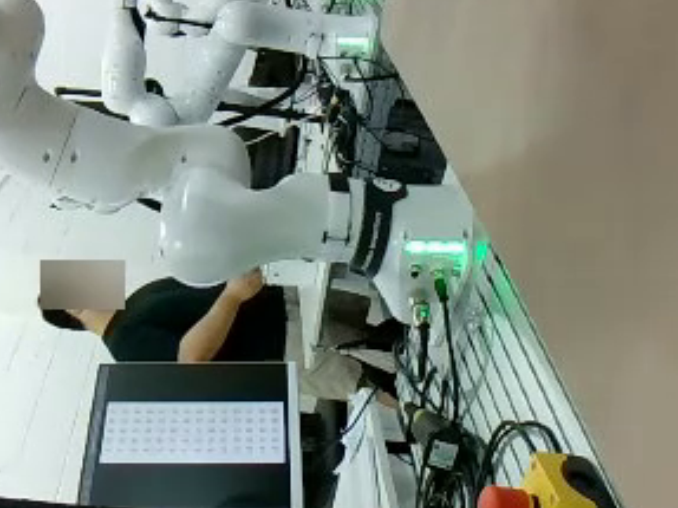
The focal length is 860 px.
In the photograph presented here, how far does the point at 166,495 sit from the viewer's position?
4.391 ft

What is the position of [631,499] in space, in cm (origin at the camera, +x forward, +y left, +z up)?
(37.6, -13.8, -11.5)

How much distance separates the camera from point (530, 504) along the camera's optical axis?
0.663 metres

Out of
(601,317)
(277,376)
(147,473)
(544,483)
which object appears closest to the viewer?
(601,317)

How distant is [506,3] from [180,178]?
51.5 centimetres

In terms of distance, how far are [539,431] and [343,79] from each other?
161.0 cm

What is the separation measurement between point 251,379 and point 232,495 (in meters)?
0.258

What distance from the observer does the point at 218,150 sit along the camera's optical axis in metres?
1.067

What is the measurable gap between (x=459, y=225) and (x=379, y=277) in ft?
0.435

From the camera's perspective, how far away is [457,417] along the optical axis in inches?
42.21

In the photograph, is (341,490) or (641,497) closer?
(641,497)

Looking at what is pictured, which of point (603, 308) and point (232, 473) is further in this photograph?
point (232, 473)

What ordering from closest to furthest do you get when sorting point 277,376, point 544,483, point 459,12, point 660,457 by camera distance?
point 660,457
point 544,483
point 459,12
point 277,376

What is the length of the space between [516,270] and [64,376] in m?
3.774

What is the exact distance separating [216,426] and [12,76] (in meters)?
0.748

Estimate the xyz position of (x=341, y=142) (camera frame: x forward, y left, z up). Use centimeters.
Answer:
(240.0, -0.5, 31.4)

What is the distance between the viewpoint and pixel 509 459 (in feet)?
2.865

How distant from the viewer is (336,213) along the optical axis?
1.091m

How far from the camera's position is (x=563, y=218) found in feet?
1.644

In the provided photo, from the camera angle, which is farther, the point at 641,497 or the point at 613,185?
the point at 613,185

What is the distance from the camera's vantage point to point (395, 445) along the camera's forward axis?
1.349 meters

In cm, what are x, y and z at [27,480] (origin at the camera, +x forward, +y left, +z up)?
(338.8, 133.8, -94.1)

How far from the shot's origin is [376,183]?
1.097 metres
